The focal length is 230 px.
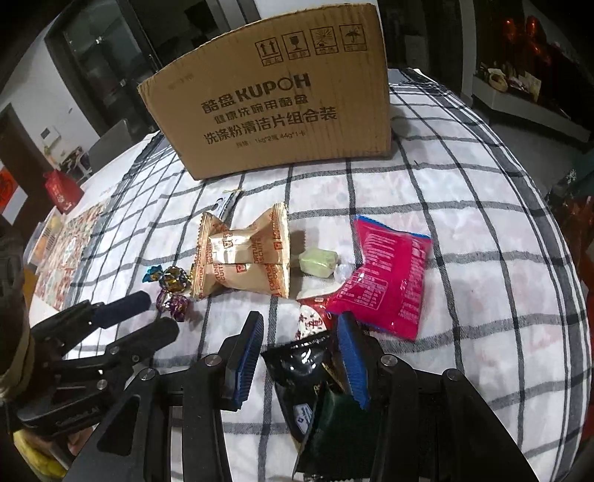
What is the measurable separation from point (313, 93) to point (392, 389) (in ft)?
0.655

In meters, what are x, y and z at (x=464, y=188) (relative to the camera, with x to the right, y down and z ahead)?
(0.151, -0.062, 0.165)

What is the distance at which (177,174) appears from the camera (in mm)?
303

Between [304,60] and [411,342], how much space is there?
0.211 m

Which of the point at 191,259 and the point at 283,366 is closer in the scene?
the point at 283,366

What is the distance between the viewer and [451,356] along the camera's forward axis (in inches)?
4.23

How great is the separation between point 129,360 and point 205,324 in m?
0.072

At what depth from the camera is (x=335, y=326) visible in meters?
0.119

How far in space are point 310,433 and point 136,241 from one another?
0.291 m

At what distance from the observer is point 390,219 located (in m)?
0.169

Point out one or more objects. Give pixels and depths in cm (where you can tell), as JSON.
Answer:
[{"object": "pink packet", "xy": [390, 282], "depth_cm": 12.0}, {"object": "red-white packet", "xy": [312, 319], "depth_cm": 12.4}, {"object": "biscuit packets", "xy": [245, 260], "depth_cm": 14.4}, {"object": "red bag", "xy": [61, 191]}, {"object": "green candy", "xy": [317, 261], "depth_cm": 15.3}, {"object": "patterned mat", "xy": [71, 252]}]

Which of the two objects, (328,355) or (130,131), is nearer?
(328,355)

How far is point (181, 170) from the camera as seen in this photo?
1.006 feet

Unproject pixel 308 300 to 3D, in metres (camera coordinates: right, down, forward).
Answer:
(0.005, 0.027, 0.134)

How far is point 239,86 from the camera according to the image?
0.492 feet

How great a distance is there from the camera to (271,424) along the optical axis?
0.374 ft

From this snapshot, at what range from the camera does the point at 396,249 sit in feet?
0.423

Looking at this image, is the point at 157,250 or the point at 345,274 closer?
the point at 345,274
